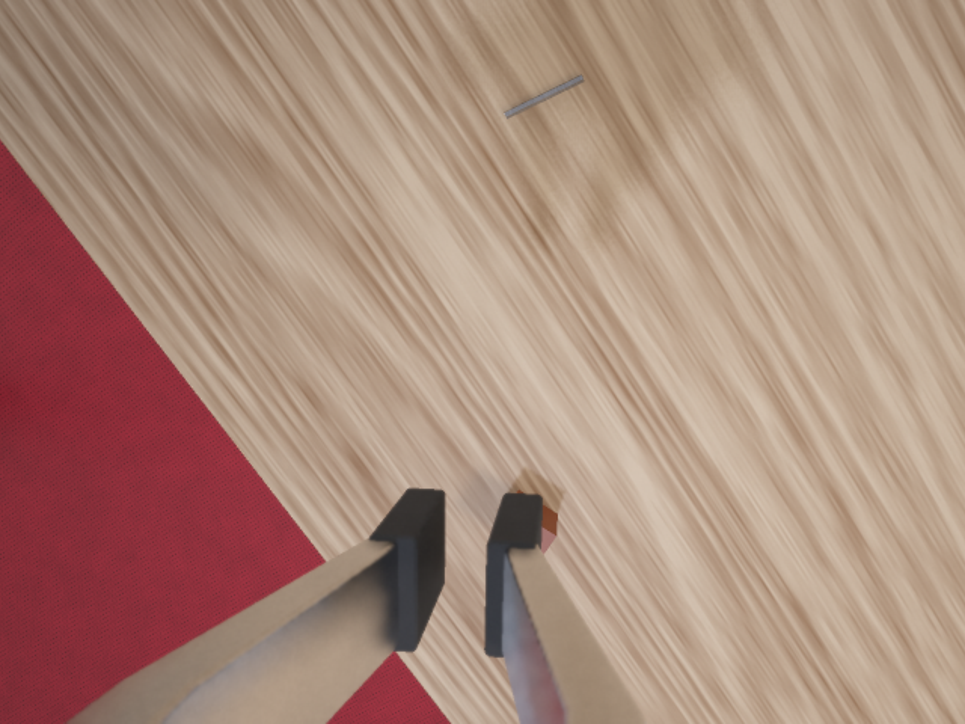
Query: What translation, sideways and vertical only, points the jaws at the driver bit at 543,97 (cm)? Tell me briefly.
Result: Go 1.0 cm right and 14.5 cm up.
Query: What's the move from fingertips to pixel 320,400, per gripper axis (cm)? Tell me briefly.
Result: To get to pixel 320,400: 10.6 cm left, 0.1 cm up and 14.6 cm forward.
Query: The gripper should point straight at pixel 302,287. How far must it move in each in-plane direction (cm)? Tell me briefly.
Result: Jog 11.1 cm left and 5.9 cm up.
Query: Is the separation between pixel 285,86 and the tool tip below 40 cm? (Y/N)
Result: Y
